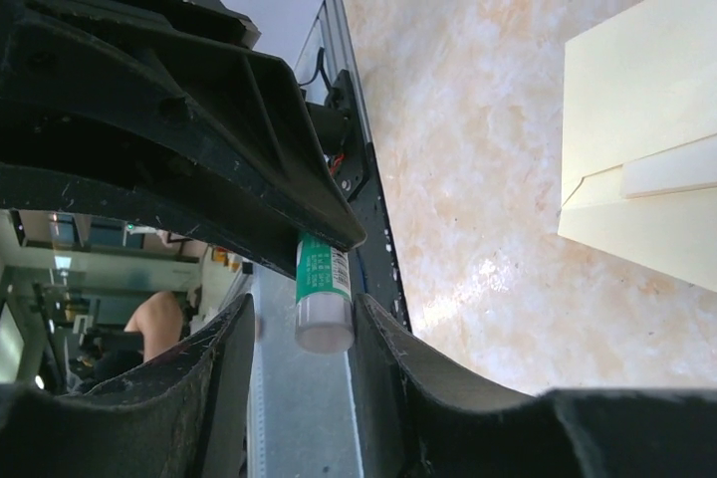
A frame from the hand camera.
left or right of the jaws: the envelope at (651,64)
Right.
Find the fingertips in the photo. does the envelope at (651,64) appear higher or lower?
Higher.
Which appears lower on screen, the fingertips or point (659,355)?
Point (659,355).
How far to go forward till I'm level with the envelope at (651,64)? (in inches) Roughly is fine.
5 inches.
